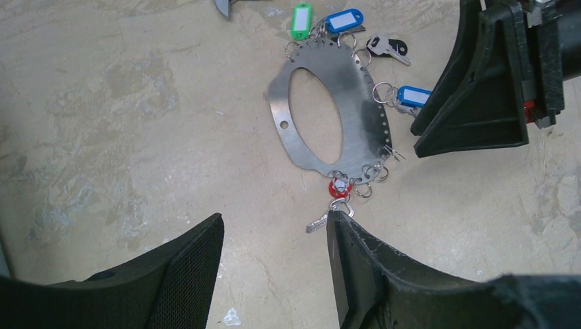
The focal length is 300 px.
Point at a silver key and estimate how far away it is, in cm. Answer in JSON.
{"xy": [381, 48], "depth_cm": 33.6}
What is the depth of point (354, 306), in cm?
9.6
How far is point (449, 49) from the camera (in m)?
0.341
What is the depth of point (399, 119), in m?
0.326
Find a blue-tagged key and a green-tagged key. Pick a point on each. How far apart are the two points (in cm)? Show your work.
Blue-tagged key: pixel (342, 20), depth ≈ 34.0 cm
Green-tagged key: pixel (301, 17), depth ≈ 34.3 cm
Gap across the image ≈ 4.7 cm
Depth gap = 34.3 - 34.0 = 0.3 cm
Distance = √(gap across the image² + depth gap²) = √(4.7² + 0.3²) = 4.7 cm
